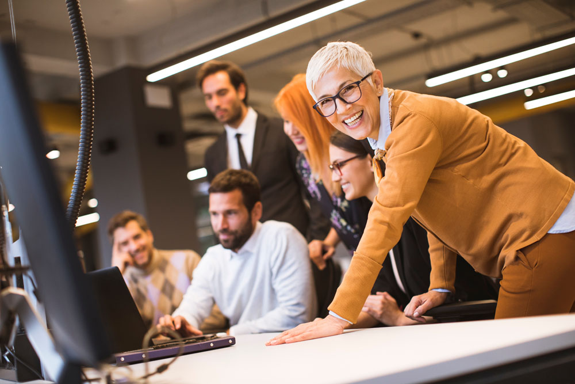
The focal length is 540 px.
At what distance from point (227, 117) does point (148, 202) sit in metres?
3.73

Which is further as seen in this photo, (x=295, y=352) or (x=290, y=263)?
(x=290, y=263)

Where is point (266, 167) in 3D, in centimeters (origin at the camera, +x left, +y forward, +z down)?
(12, 306, -14)

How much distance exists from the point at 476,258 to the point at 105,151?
6028 millimetres

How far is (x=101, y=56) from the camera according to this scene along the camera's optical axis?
6.79 metres

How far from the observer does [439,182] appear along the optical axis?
4.72ft

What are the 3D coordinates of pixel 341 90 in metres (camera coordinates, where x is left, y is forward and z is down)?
(-0.14, 1.45, -0.27)

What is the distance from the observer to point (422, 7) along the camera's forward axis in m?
6.50

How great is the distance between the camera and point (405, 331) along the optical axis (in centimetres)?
105

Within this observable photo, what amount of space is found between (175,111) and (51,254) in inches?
269

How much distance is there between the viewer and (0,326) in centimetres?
83

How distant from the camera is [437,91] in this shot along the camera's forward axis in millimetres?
10969

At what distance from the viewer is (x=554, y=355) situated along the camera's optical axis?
762mm

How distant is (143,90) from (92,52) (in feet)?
2.51

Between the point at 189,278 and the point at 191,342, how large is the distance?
2.01 metres

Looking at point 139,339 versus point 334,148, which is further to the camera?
point 334,148

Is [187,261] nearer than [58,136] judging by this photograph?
Yes

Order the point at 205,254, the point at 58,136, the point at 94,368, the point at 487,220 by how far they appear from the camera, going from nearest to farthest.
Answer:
the point at 94,368
the point at 487,220
the point at 205,254
the point at 58,136

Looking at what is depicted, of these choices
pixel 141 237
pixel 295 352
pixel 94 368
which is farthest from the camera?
pixel 141 237

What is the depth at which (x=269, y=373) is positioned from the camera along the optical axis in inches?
31.1

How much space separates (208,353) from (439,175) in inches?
28.9

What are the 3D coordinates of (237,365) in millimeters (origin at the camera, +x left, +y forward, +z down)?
(87, 951, 302)

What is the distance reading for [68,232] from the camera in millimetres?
594
